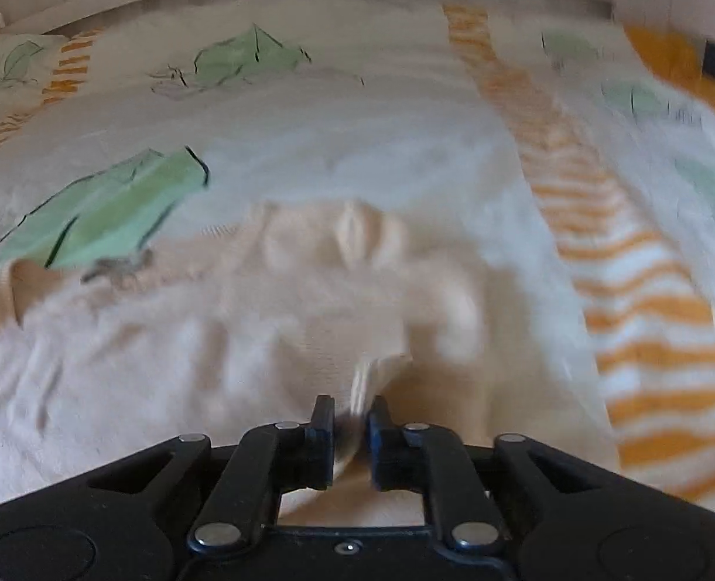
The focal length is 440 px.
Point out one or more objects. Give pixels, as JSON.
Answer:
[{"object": "sweater", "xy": [373, 376]}]

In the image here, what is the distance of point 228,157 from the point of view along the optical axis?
0.353 metres

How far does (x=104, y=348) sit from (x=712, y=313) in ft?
1.071

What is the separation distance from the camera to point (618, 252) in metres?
0.240

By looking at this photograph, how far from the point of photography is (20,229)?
1.047ft

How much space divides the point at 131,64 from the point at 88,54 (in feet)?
0.394

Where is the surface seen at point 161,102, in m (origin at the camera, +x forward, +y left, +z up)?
(0.545, 0.280, 0.273)

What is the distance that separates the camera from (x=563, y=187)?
30.8cm

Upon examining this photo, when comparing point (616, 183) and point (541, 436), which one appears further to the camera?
point (616, 183)

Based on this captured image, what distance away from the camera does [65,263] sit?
0.254 meters

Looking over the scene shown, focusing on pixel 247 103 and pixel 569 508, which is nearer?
pixel 569 508

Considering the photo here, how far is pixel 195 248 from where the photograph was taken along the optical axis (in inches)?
9.72

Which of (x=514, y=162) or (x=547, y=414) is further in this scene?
(x=514, y=162)

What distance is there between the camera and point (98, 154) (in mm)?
425

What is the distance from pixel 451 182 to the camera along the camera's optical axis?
30.5 cm

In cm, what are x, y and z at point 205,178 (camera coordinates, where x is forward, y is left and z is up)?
(32.3, 11.9, 8.9)

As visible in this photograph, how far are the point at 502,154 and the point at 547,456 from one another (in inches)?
12.71

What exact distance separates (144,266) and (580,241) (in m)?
0.271
